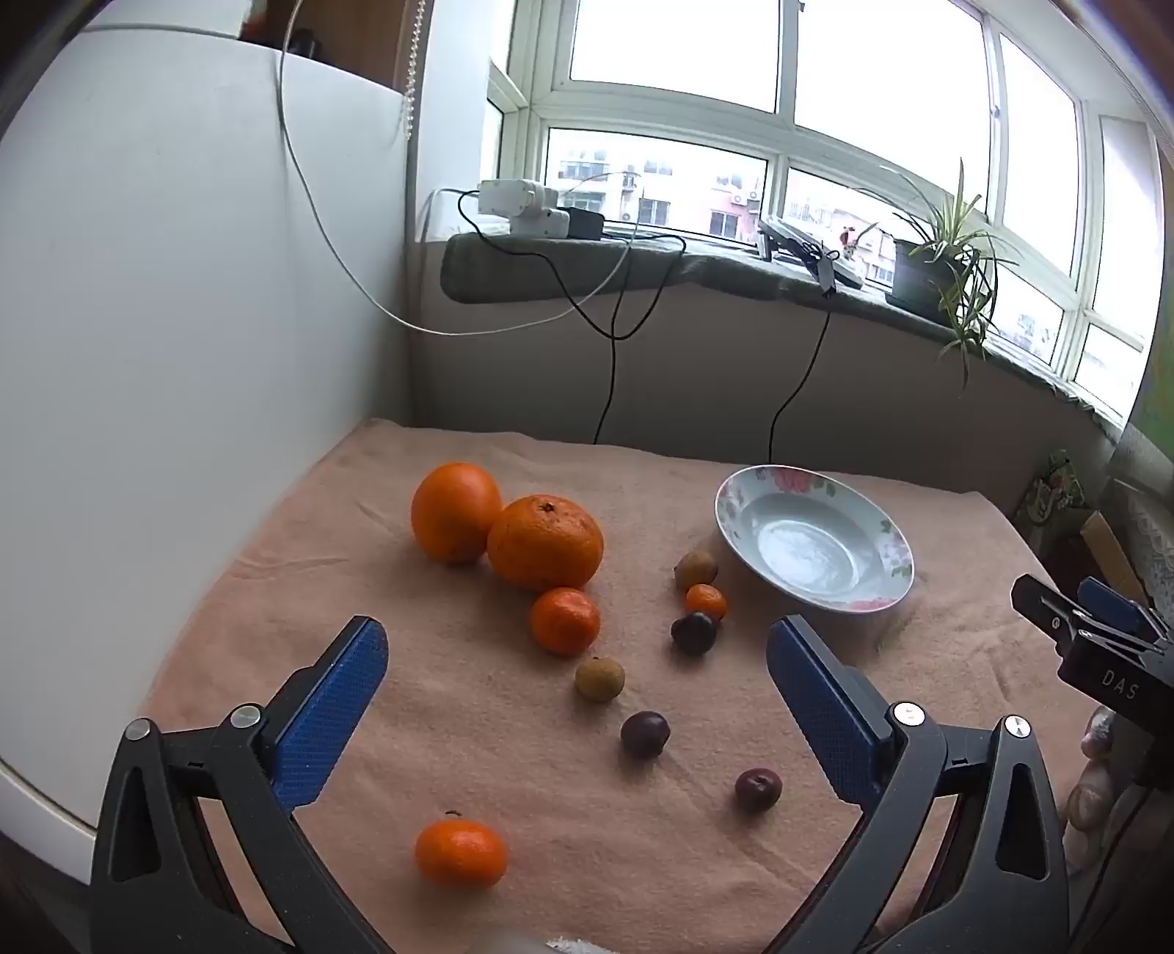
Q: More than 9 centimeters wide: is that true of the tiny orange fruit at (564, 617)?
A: No.
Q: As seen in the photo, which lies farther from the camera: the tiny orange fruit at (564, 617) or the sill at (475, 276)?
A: sill
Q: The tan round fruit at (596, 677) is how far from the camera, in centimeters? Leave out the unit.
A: 21.7
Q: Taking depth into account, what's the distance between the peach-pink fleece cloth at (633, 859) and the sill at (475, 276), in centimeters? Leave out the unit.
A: 57.2
